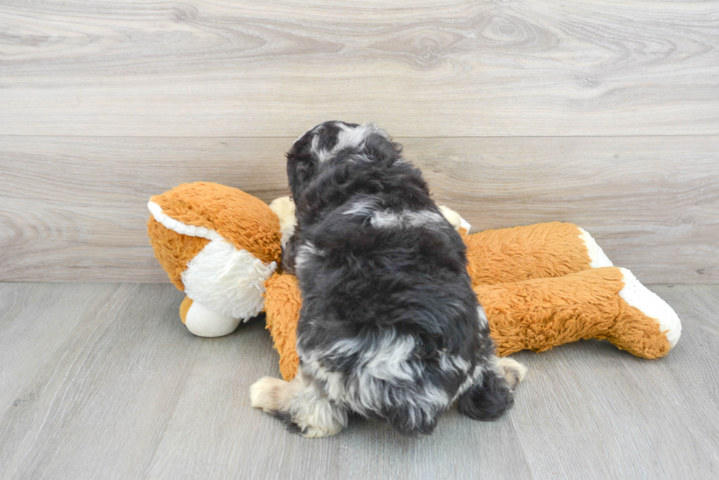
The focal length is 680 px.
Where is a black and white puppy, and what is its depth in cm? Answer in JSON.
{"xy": [380, 295], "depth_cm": 59.4}
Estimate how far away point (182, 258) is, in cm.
73.5
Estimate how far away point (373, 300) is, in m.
0.593
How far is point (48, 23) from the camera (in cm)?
78.8
